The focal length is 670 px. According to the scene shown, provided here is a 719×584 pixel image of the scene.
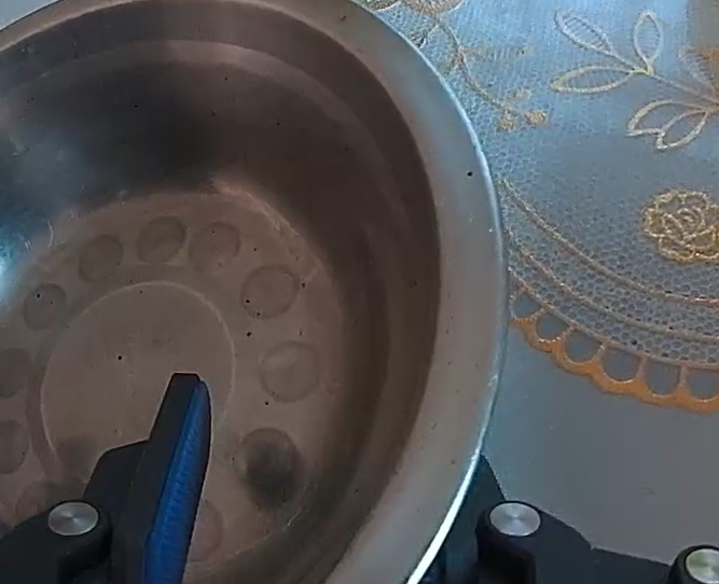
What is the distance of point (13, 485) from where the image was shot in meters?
0.143

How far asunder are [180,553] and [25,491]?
8.1 cm

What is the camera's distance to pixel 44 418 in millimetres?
151

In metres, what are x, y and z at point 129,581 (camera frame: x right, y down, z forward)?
(-0.026, 0.035, 0.071)

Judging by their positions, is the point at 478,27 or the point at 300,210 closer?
the point at 300,210

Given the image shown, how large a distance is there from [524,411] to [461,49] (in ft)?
0.351

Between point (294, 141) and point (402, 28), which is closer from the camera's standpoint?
point (294, 141)

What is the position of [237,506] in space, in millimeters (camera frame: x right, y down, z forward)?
(-25, 46, 133)

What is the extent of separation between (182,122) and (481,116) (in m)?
0.078

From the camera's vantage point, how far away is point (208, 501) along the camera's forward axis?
13.5 centimetres

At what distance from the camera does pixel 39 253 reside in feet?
0.548

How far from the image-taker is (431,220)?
9.9cm

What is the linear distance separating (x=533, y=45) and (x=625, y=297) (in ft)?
0.269

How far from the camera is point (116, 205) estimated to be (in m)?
0.167

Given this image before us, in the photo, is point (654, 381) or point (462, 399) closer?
point (462, 399)

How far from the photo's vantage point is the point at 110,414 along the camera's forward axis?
0.148 m

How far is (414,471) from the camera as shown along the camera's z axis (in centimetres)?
8.0

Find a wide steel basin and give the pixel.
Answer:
(135,240)
